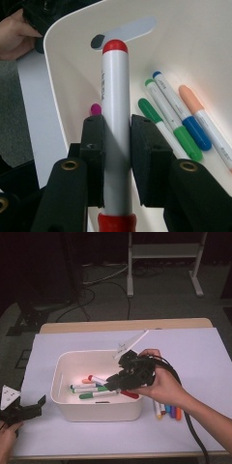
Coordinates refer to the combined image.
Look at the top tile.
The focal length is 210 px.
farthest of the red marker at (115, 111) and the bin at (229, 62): bin
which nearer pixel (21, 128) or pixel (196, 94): pixel (196, 94)
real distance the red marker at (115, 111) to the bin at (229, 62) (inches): 7.8
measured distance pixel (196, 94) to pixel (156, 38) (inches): 3.9
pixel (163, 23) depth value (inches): 10.4
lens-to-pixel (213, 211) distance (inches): 2.0
